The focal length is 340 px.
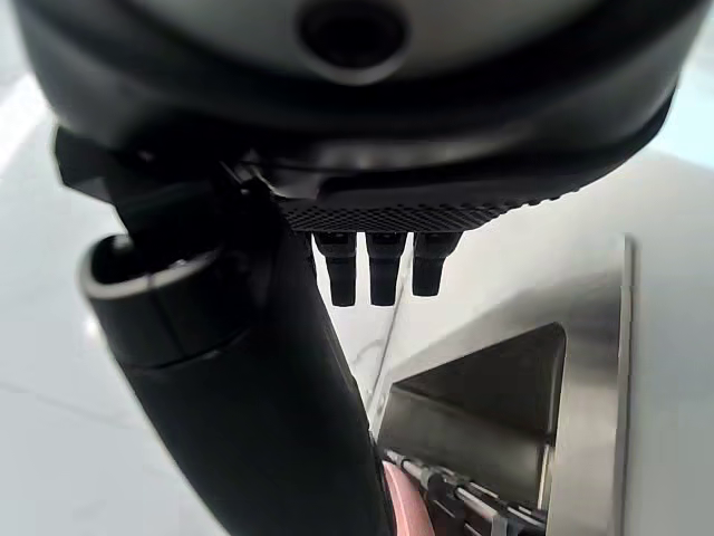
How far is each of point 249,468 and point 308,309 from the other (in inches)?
1.25

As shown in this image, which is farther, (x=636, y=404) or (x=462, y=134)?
(x=636, y=404)

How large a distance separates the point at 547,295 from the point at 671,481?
0.279ft

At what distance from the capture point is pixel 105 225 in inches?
22.09

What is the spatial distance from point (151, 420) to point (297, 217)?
49 millimetres

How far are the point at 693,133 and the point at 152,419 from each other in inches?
6.16

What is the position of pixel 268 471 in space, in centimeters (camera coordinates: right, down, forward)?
(-1.7, 3.6, 6.5)

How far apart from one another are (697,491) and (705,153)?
0.087 metres

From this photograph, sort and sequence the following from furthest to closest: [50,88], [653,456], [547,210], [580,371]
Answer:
[547,210], [580,371], [653,456], [50,88]

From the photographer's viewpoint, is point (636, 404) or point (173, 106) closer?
point (173, 106)

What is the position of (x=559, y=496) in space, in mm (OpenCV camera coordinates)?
(58, 60, 96)

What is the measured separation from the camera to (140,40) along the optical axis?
3.8cm

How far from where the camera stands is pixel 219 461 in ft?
0.206

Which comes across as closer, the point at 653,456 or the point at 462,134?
the point at 462,134

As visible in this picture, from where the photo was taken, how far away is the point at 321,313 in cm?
7.3

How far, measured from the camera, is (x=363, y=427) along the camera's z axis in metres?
0.083

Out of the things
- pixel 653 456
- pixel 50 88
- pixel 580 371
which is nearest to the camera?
pixel 50 88

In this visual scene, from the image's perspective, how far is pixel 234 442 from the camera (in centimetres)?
6.2

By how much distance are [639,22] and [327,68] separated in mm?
38

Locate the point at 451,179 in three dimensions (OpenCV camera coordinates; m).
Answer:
(0.016, -0.018, 0.057)

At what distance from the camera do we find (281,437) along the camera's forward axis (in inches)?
2.54

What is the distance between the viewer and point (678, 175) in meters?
0.097

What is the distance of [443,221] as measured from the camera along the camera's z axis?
7.8cm
